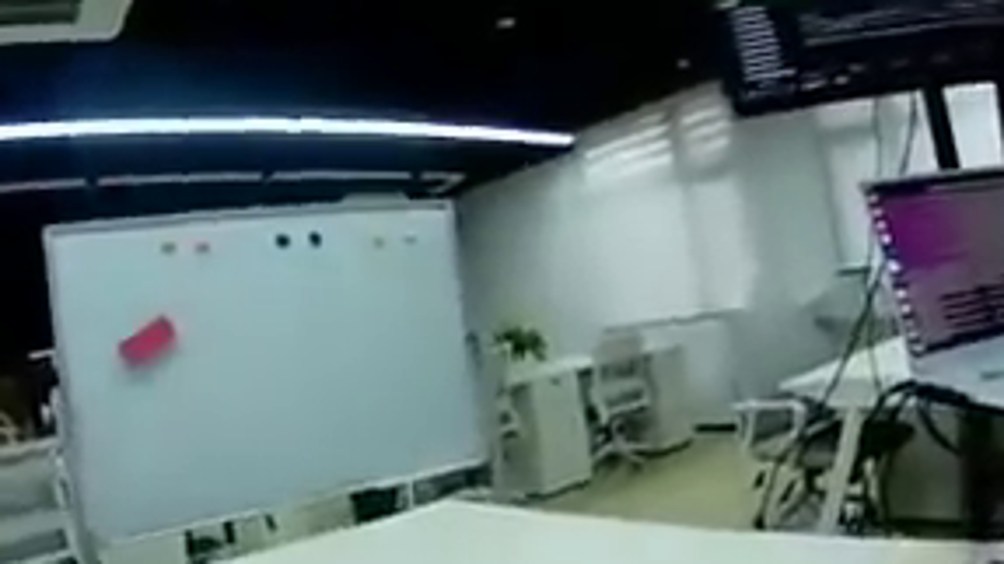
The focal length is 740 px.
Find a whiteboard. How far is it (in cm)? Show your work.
Pixel: (316, 373)
Edge pixels: (243, 213), (285, 505)
Span in the image = √((285 − 243)² + (505 − 213)²) = 295 px
Real span ≈ 58.3 cm
Depth = focal length × real span ÷ span in the image = 740 × 58.3 ÷ 295 = 146.2 cm
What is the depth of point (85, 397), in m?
1.218
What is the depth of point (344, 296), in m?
1.515
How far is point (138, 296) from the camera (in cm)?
128.6
